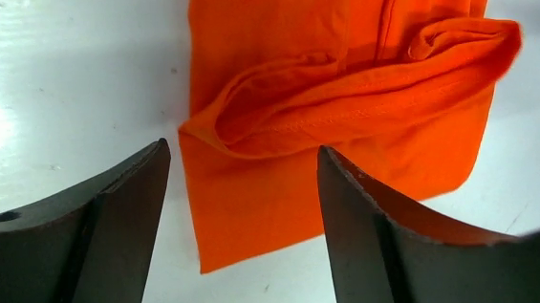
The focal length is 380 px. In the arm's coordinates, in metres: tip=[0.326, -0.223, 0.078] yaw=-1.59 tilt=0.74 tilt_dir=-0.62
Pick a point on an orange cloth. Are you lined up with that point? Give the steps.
Orange cloth: at (340, 32)
Going straight down, the gripper lands at: (206, 120)
Error right in the picture ≈ 0.088 m
Error up in the picture ≈ 0.040 m
Picture right, in the arm's axes = (cos(yaw), sin(yaw)) = (cos(-1.59), sin(-1.59)) = (-0.019, -1.000)
Picture up, in the arm's axes = (-sin(yaw), cos(yaw)) = (1.000, -0.019)
Move = error right × picture right + error up × picture up = 0.088 × (-0.019, -1.000) + 0.040 × (1.000, -0.019) = (0.038, -0.089) m
New position = tip + move = (0.326, -0.223) + (0.038, -0.089) = (0.364, -0.312) m
Length of the move = √(0.038² + (-0.089)²) = 0.097 m
Lined up (within 0.02 m)? 0.097 ≥ 0.02, so no
